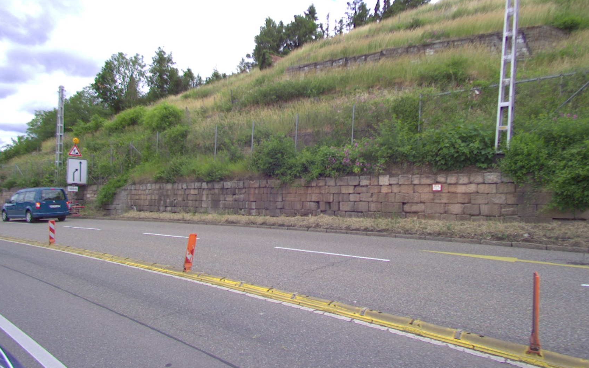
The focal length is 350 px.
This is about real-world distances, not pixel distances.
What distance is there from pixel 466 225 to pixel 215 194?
406 inches

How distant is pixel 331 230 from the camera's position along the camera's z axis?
37.9 feet

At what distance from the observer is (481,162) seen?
9.95 metres

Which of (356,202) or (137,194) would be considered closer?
(356,202)

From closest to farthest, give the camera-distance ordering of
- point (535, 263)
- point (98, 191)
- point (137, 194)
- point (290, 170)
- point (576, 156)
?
point (535, 263), point (576, 156), point (290, 170), point (137, 194), point (98, 191)

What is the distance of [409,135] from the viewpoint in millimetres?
11599

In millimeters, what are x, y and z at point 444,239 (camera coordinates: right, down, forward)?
(3989, 1436, 9381)

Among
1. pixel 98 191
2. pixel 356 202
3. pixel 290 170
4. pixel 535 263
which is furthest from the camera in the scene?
pixel 98 191

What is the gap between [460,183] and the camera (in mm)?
9953

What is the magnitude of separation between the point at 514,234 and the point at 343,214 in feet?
16.4

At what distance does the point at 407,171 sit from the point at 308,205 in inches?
146

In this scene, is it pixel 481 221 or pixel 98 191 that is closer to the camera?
pixel 481 221

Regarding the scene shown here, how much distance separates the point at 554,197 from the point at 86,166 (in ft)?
79.0

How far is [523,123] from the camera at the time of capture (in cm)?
1037

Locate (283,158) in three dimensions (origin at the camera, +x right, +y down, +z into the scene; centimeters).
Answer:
(-45, -96, 1362)

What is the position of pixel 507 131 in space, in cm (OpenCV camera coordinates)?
(604, -146, 1008)

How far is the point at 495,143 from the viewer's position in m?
10.2

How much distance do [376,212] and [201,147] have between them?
11252 millimetres

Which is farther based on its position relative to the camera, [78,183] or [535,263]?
[78,183]

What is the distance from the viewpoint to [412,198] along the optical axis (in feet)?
35.2

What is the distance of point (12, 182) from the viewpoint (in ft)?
83.7

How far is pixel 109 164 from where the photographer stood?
22686mm

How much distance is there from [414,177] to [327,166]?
9.98ft
